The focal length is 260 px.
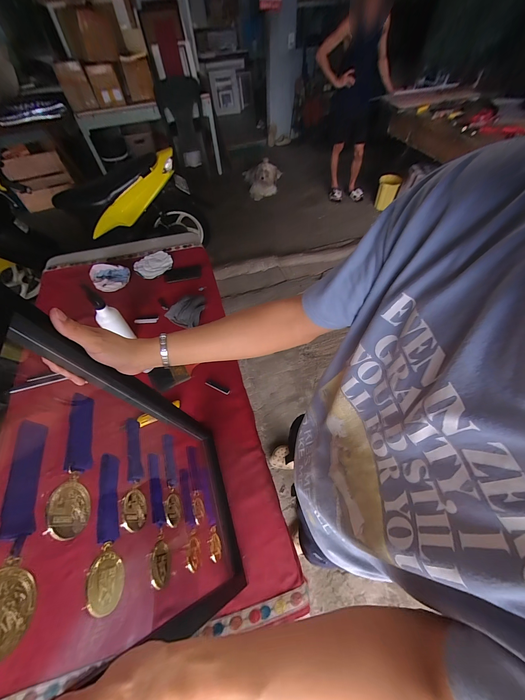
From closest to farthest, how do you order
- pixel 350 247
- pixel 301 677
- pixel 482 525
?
pixel 482 525
pixel 301 677
pixel 350 247

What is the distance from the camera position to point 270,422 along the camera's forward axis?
1.45m

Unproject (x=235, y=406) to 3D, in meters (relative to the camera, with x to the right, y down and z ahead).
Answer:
(-0.081, 0.169, 0.758)

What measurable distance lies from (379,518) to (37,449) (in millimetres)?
375

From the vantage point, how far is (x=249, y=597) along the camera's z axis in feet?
1.69

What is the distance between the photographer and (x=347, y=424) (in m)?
0.40

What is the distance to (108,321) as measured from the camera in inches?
31.21

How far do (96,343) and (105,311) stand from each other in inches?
21.22

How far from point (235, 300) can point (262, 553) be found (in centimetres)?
175.7

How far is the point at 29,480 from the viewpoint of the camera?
222 mm

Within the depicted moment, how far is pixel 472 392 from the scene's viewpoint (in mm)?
197

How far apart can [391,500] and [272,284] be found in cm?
200.3

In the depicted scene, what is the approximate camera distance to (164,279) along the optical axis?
1082 mm

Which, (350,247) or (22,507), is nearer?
(22,507)

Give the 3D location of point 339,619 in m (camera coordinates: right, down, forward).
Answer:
(0.082, 0.286, 0.272)

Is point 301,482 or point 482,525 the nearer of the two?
point 482,525

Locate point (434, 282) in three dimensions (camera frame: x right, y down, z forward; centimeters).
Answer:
(15.4, -6.1, 22.9)

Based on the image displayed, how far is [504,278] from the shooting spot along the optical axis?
7.15 inches

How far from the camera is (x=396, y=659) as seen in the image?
24.4cm

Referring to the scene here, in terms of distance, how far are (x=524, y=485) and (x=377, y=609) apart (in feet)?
0.74

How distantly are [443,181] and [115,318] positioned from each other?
2.805 feet

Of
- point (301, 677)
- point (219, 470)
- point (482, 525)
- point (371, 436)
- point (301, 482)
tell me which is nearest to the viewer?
point (482, 525)

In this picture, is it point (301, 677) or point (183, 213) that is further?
point (183, 213)
